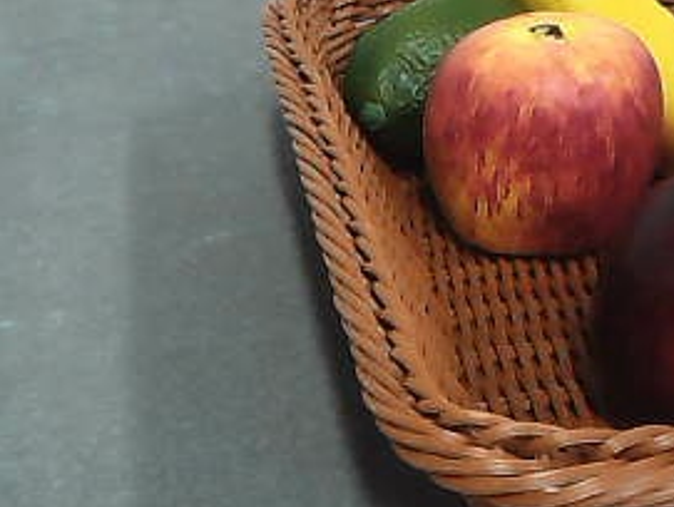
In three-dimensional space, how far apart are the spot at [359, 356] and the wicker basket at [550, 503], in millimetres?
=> 52 millimetres.
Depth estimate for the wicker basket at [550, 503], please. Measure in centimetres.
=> 21.2 centimetres.
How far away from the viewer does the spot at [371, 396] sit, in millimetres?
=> 233 millimetres.
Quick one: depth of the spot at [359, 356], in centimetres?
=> 24.5 centimetres.
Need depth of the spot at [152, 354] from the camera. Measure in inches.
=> 13.6 inches.
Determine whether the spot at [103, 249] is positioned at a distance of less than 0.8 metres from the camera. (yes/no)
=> Yes.
